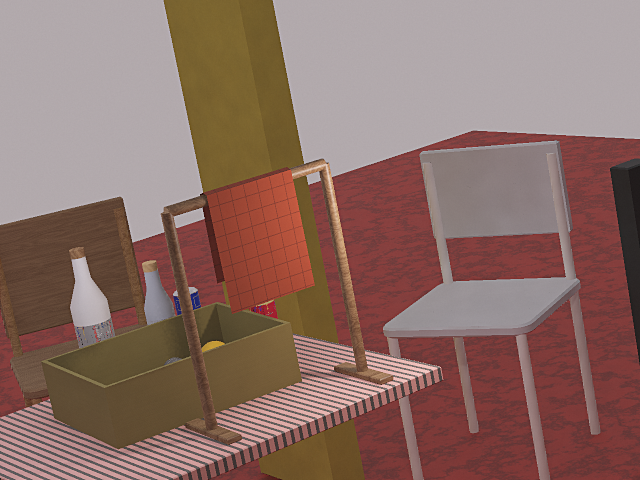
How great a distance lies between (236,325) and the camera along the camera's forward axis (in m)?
3.58

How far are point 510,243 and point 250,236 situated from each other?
4.15 metres

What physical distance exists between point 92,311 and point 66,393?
8.33 inches

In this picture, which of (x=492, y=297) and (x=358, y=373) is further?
(x=492, y=297)

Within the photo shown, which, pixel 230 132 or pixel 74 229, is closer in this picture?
pixel 230 132

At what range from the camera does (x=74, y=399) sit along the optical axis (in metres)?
3.35

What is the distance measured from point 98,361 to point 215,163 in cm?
146.3

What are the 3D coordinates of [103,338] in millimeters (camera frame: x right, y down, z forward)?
(-435, 198, 3542)

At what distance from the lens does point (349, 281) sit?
130.94 inches

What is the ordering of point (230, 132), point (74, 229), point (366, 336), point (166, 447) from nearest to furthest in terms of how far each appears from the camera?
point (166, 447)
point (230, 132)
point (74, 229)
point (366, 336)

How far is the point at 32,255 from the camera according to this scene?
5.16m

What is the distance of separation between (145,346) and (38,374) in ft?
4.86

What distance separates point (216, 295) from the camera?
288.02 inches

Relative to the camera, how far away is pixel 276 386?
338.8 cm

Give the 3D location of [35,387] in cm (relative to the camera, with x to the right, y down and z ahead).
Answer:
(-78.1, 40.5, 484.3)

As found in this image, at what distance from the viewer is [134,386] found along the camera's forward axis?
3.23m

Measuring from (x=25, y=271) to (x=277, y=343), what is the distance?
1949mm

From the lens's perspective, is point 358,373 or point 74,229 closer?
point 358,373

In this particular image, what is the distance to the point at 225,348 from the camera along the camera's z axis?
130.75 inches

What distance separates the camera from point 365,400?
3251 mm

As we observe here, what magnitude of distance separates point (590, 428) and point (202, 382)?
82.05 inches

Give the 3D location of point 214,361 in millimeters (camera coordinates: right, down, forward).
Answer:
(-198, 228, 3312)

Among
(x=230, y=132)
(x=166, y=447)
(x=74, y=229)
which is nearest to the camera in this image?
(x=166, y=447)
